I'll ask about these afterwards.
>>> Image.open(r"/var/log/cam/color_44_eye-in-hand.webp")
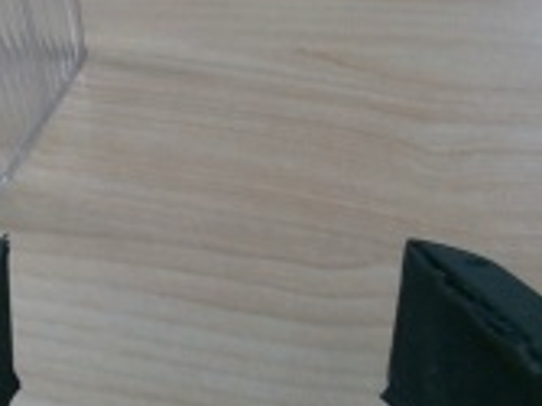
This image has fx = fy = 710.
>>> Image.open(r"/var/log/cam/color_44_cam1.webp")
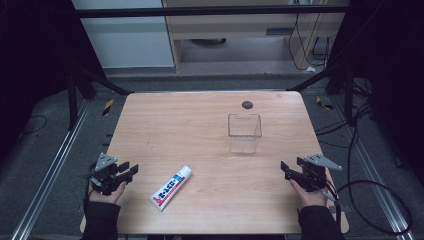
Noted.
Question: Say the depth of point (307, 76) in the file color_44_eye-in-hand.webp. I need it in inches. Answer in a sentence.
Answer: Relative to the camera, point (307, 76) in the file color_44_eye-in-hand.webp sits at a depth of 10.1 inches.

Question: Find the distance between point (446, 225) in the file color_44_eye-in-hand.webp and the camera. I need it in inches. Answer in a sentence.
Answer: The depth of point (446, 225) in the file color_44_eye-in-hand.webp is 8.2 inches.

